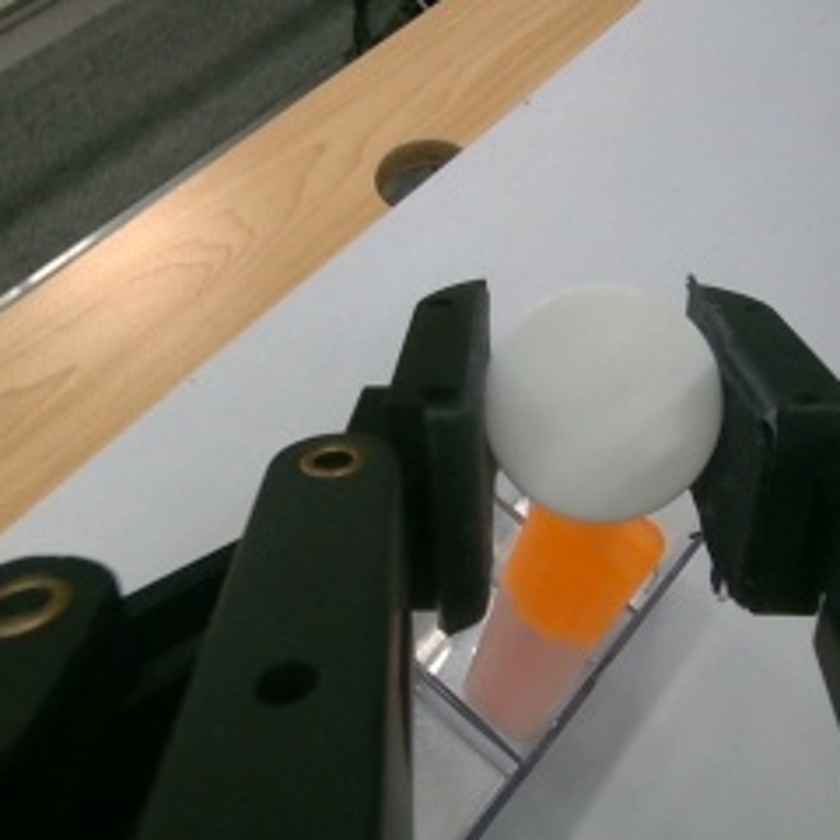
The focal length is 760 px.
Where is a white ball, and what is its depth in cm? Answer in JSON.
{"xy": [603, 376], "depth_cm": 9.3}
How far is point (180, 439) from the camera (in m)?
0.274
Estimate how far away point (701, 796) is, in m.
0.227
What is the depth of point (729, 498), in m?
0.092
